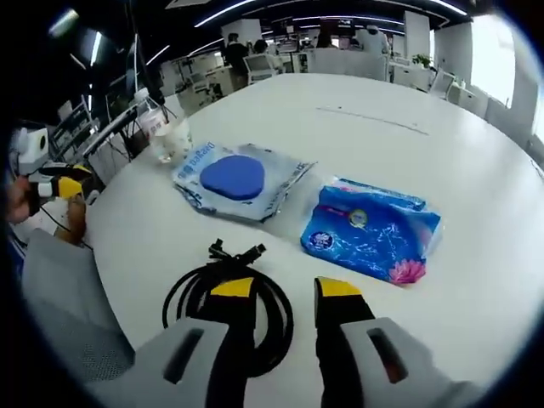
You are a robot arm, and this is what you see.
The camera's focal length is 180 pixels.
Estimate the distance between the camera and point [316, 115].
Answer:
37.1 cm
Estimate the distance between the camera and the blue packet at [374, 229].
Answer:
15.2 cm
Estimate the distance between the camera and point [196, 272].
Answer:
14.9 cm
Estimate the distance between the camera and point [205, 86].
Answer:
355.9 cm
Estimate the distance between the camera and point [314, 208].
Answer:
17.7 cm
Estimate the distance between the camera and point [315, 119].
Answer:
35.5 cm
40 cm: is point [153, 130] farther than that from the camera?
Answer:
no
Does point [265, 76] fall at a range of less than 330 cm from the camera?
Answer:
yes
